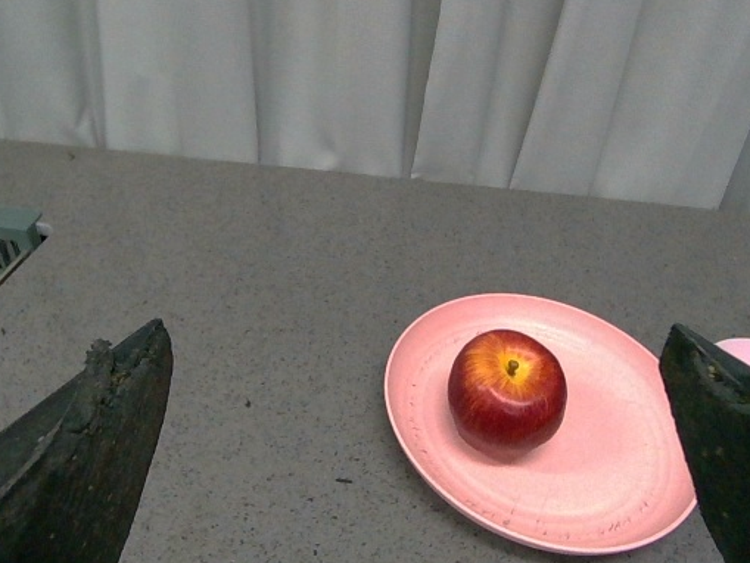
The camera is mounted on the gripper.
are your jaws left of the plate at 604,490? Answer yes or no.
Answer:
yes
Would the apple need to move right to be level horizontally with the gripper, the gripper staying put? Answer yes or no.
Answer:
no
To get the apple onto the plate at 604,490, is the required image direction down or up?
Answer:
down
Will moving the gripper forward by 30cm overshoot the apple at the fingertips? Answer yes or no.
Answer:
yes
